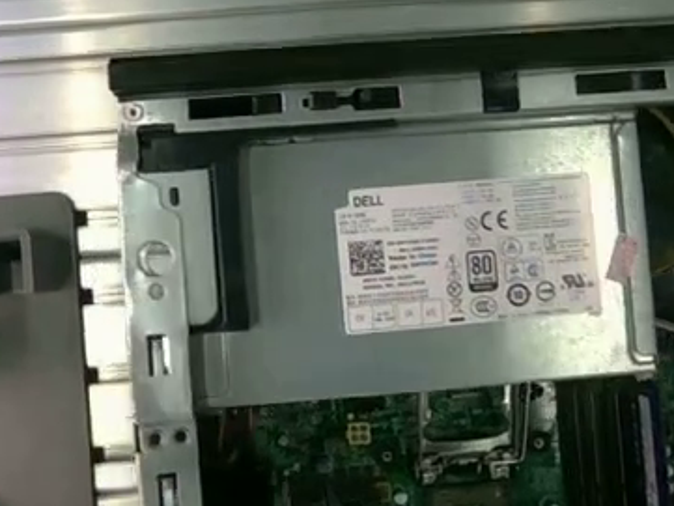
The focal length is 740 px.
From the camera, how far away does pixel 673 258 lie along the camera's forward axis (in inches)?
13.80

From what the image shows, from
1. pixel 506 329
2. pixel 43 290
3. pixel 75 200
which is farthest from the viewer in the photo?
pixel 75 200

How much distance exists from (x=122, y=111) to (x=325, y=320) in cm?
8.5

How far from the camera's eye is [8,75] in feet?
1.200

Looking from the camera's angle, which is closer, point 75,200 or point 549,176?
point 549,176

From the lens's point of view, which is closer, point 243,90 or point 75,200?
point 243,90

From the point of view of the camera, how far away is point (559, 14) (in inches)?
15.59

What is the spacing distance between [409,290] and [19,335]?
0.227 meters

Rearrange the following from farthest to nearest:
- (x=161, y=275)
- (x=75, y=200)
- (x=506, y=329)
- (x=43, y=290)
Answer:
(x=75, y=200) → (x=43, y=290) → (x=506, y=329) → (x=161, y=275)

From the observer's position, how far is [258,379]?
0.220 meters

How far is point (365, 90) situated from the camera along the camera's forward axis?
0.697 feet

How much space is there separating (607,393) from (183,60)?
0.270 meters

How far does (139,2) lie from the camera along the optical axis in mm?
372

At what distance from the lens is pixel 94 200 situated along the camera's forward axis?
370 mm

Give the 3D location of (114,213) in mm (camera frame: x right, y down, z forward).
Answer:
(-114, -20, 372)

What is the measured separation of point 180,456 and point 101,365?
181 millimetres

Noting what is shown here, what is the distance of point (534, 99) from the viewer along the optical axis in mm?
219

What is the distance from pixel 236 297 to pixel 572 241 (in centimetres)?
10.2

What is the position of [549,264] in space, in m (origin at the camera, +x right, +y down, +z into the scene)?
(0.064, 0.003, 0.229)

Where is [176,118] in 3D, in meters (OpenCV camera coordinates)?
(-0.046, -0.038, 0.207)

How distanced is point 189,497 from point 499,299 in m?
0.106

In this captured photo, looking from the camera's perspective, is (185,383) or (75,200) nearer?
(185,383)

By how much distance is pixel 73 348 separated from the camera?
0.363 metres
